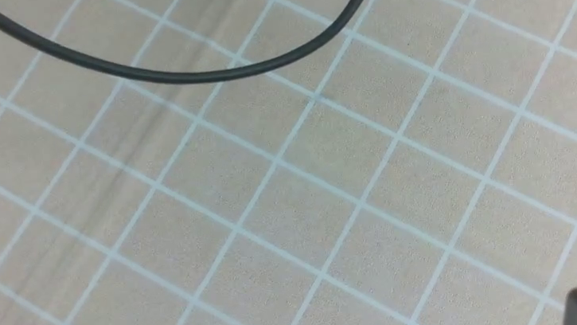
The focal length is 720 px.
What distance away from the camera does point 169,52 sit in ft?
1.283

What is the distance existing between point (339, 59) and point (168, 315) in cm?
15.5

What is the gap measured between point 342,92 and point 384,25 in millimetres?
44

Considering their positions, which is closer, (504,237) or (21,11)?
(504,237)

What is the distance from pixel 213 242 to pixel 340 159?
0.075 m

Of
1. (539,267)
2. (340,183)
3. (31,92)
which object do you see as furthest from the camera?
(31,92)

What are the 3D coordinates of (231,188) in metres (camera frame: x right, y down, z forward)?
(-0.028, 0.013, 0.364)

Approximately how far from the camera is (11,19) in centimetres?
40.3

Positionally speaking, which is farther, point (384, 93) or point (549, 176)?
point (384, 93)

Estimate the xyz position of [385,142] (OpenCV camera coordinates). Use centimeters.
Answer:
(4.9, -1.0, 36.0)

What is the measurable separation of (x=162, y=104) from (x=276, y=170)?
7.1 centimetres

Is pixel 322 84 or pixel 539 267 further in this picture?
pixel 322 84

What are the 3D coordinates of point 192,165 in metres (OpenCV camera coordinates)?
(-0.048, 0.001, 0.371)

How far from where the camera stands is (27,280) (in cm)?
36.4

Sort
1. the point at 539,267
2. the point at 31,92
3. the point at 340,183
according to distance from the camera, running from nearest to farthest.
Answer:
the point at 539,267
the point at 340,183
the point at 31,92

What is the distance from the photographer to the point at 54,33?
1.324 ft

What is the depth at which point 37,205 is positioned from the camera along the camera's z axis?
37.5 centimetres

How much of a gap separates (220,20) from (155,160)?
8.4 cm

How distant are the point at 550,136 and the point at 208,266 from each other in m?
0.179

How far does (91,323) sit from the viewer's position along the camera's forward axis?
354 millimetres

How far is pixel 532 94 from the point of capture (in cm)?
35.7

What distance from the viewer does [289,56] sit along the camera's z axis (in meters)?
0.380

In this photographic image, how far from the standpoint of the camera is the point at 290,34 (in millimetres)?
385
